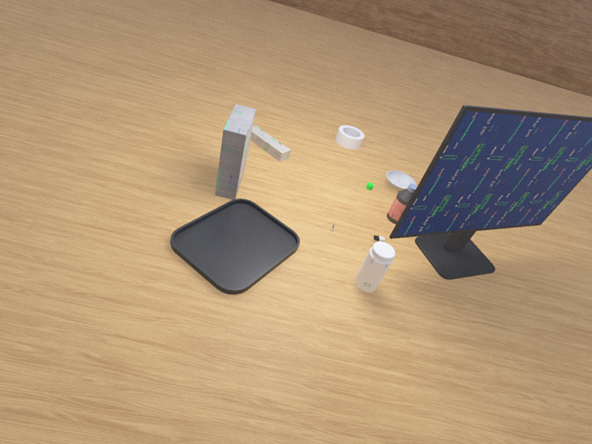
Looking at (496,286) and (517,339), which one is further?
(496,286)

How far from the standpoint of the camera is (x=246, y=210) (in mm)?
1074

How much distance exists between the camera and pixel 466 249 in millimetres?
1180

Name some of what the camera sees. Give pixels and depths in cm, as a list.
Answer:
- tray [234,245]: 96.1 cm
- bottle [400,203]: 115.8 cm
- jar [374,266]: 89.0 cm

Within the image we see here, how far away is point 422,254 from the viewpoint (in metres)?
1.12

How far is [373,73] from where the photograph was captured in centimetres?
233.9

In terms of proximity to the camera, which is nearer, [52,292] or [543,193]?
[52,292]

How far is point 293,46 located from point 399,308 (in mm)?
1970

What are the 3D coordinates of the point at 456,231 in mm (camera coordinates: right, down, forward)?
(451, 26, 1049)

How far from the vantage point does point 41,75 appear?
1.36 metres

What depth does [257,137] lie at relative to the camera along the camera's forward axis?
1.34 metres

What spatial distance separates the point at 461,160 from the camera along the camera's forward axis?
839 mm

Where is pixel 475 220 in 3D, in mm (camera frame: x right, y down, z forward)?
(503, -3, 1044)

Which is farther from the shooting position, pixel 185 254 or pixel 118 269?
pixel 185 254

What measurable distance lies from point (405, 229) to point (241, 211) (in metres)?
0.45

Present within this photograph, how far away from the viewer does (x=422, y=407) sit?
0.76 meters

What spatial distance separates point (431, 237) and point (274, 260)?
53.5 centimetres

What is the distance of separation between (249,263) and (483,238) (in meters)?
0.82
